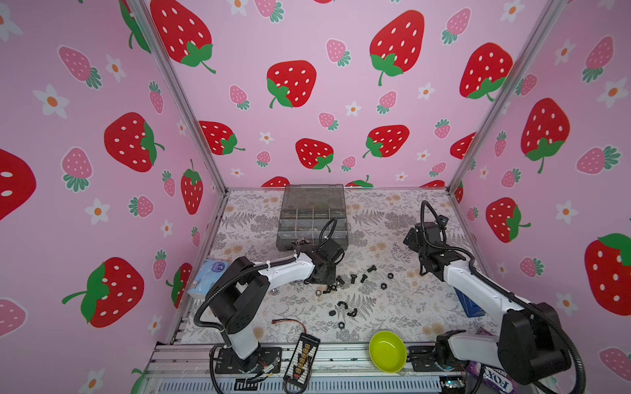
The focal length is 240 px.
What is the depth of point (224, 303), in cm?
47.1
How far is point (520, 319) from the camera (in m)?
0.423
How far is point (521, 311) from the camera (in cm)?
44.4
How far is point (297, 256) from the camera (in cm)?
60.4
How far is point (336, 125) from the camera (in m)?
1.013
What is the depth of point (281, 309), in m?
0.856
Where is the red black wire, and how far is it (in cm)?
(273, 321), 83.3 cm
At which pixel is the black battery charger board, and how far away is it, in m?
(303, 357), 0.738 m
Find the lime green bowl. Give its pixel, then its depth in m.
(387, 351), 0.766 m
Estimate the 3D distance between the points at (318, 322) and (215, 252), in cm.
52.1
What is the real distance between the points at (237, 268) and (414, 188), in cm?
101.9
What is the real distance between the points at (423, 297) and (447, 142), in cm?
68.3
